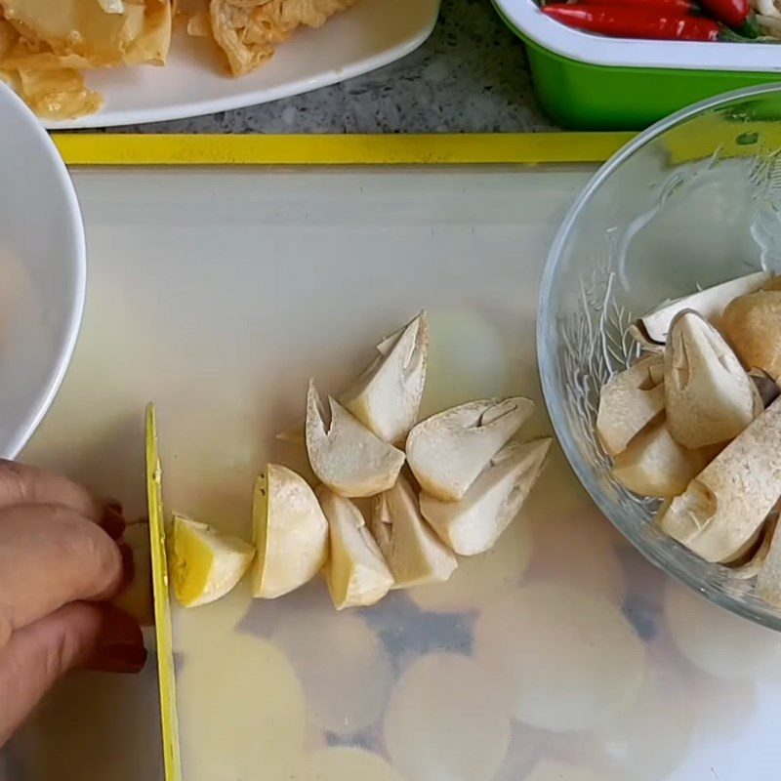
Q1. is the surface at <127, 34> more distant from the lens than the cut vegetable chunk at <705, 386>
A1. Yep

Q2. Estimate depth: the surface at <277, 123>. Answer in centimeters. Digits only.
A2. 52.1

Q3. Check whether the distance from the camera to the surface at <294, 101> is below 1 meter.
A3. Yep

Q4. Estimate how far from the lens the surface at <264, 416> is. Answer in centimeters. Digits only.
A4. 48.4

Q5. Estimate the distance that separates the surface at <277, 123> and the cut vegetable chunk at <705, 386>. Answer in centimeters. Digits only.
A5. 17.0

